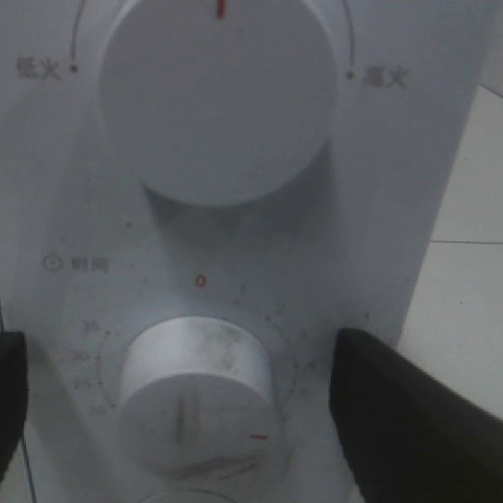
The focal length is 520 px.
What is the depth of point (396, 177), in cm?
10.5
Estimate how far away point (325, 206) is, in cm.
10.8
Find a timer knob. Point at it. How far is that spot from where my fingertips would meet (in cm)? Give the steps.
Where the fingertips would meet: pixel (181, 366), depth ≈ 12.0 cm
Timer knob: pixel (195, 387), depth ≈ 11.3 cm
Ahead = object depth - fingertip depth = 11.3 - 12.0 = -0.7 cm
Right of the fingertips ≈ 0.3 cm
Down from the fingertips ≈ 0.3 cm
Distance = sqrt(ahead^2 + right^2 + down^2) = sqrt((-0.7)^2 + 0.3^2 + 0.3^2) = 0.8 cm
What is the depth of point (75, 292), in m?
0.121
